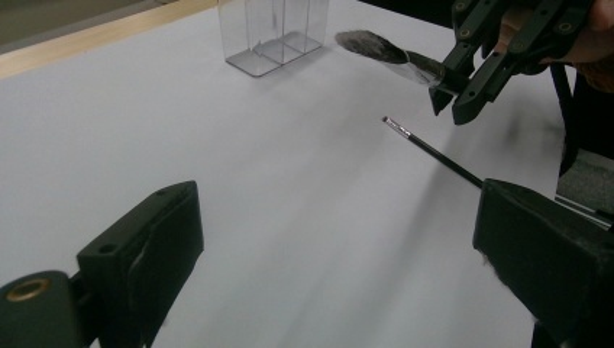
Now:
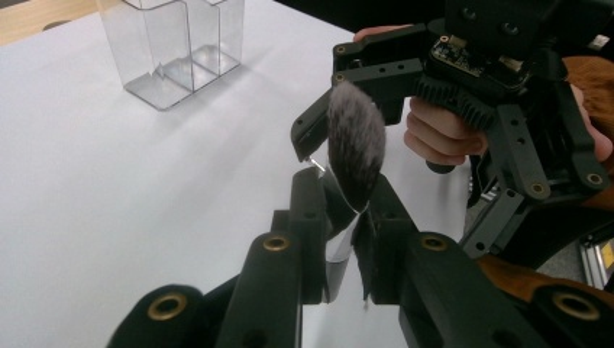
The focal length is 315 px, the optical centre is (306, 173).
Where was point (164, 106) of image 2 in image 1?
[258, 74]
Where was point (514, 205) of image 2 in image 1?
moved
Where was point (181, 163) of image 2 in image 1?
[271, 115]
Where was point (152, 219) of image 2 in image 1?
[247, 153]
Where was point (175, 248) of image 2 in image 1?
[265, 175]
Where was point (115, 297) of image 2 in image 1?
[216, 204]
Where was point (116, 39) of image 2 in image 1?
[226, 14]
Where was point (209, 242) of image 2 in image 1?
[293, 174]
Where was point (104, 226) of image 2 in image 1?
[210, 154]
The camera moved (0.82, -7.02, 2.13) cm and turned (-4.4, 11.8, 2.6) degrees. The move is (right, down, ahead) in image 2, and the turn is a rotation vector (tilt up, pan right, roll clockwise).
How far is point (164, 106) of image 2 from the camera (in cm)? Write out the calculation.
Match in image 1: (258, 74)
Lens distortion: small
Without the rotation = (258, 74) rotated by (4.4, -11.8, -2.6) degrees = (180, 44)
Parallax in y = 44 - 106 = -62 px
Pixels from centre = 44 - 173 = -129 px
Depth = (focal length * move down - pixels from centre * move ahead) / parallax = (315 * (-7.02) - (-129) * 2.13) / (-62) = (-2211.3 - (-274.77)) / (-62) = -1936.53 / (-62) = 31.2 cm
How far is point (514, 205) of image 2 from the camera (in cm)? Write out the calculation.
Match in image 1: it moved, so can't triangulate
Depth by eye ≈ 12.7 cm
